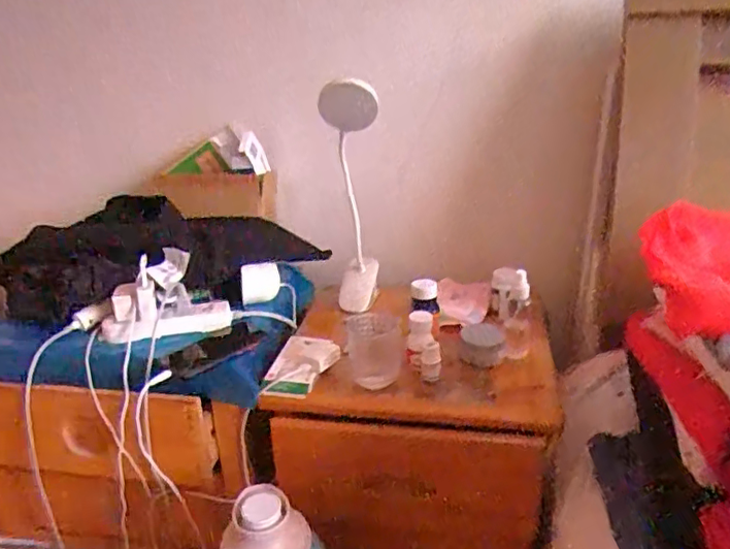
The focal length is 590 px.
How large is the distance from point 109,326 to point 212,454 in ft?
0.833

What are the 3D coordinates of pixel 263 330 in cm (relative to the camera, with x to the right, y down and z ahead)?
(-16.6, 9.2, 97.2)

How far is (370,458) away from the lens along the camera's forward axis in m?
0.827

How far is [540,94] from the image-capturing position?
3.979ft

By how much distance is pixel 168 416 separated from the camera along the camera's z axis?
34.40 inches

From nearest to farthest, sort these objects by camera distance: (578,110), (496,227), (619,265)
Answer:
(619,265) < (578,110) < (496,227)

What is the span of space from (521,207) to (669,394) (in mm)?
802

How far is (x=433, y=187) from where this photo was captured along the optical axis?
50.52 inches

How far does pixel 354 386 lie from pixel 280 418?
11.3 cm

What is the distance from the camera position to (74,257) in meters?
1.053

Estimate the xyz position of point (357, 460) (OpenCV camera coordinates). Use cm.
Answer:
(-1.1, 25.9, 82.6)

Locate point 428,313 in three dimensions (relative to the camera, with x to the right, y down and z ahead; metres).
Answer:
(0.092, 0.056, 0.866)

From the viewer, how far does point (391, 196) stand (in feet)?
4.092

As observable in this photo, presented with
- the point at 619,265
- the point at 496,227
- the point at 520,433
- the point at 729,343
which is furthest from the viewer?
the point at 496,227

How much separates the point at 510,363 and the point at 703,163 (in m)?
0.380

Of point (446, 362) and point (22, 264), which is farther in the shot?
point (22, 264)

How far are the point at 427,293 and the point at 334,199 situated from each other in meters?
0.497

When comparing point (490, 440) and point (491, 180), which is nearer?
point (490, 440)

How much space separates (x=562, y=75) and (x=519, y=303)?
590 mm

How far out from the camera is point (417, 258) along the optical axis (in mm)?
1413

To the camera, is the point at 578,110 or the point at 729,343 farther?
the point at 578,110

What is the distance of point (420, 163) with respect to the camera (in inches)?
47.65

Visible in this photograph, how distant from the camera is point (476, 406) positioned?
82.6 cm
